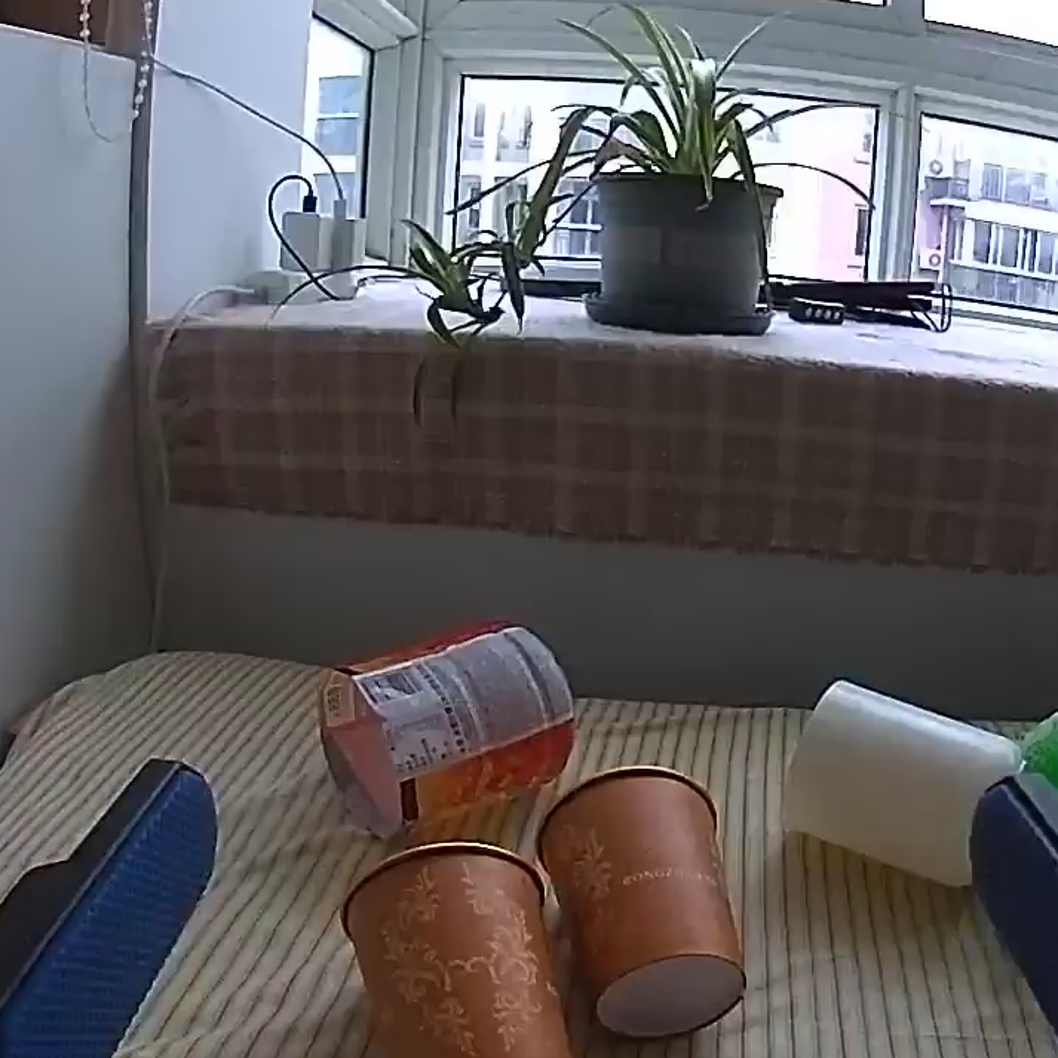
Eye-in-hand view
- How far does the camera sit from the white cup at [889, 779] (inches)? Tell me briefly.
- Somewhere near 14.3 inches.
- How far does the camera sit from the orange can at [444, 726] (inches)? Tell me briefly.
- Somewhere near 14.8 inches.
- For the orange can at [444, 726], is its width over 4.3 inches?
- no
